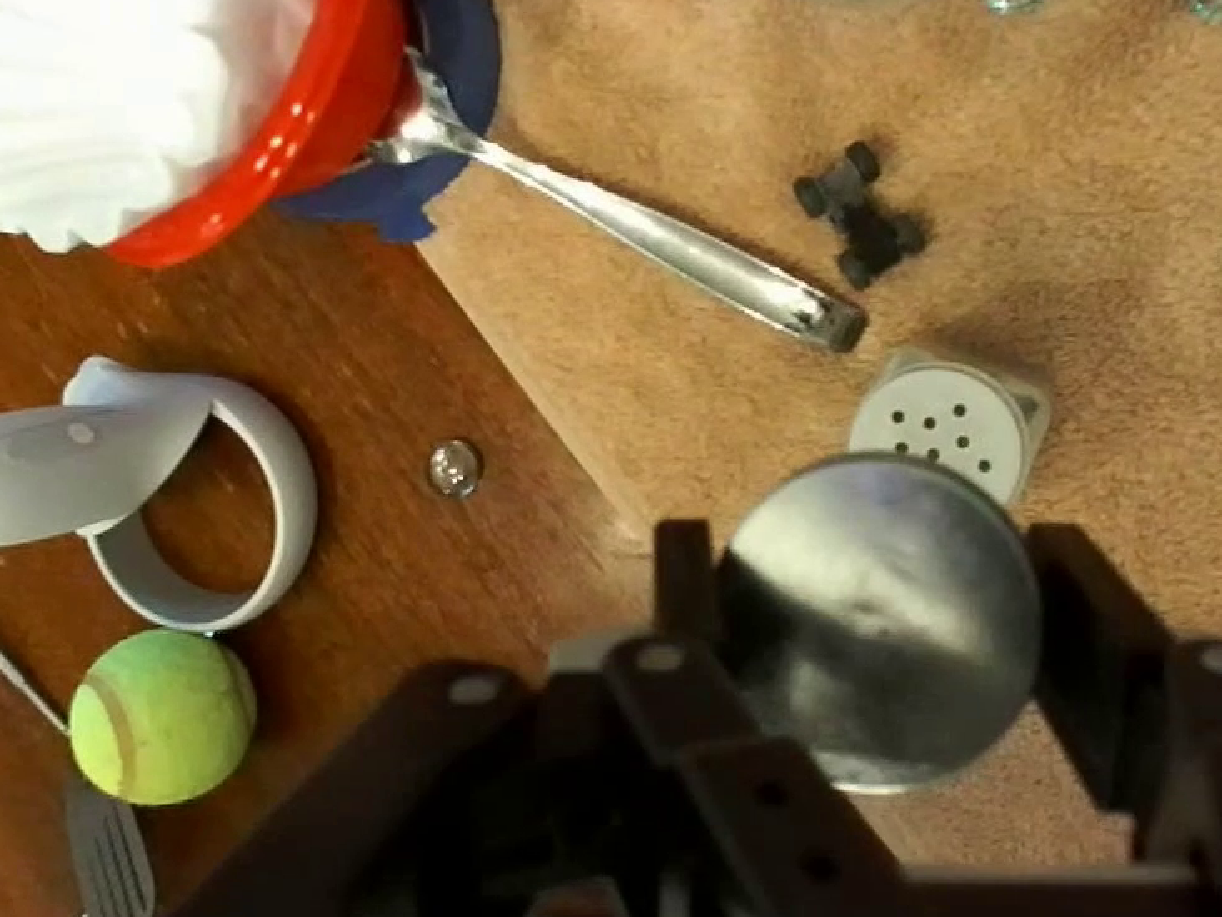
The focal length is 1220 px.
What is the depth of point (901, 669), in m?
0.162
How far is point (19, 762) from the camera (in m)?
0.526
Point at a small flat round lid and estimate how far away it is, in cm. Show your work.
Pixel: (881, 631)
Opposite edges: (763, 498), (1001, 736)
Size in the image = sqrt((1001 - 763)**2 + (736 - 498)**2) = 337 px
Physical size ~ 4.4 cm
Depth = focal length * physical size / size in the image = 1220 * 4.4 / 337 = 15.9 cm
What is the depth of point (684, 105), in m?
0.396
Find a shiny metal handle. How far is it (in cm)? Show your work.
Pixel: (666, 234)
Opposite edges: (410, 118), (844, 300)
Size in the image = sqrt((844 - 410)**2 + (300 - 118)**2) = 471 px
Physical size ~ 15.3 cm
Depth = focal length * physical size / size in the image = 1220 * 15.3 / 471 = 39.6 cm
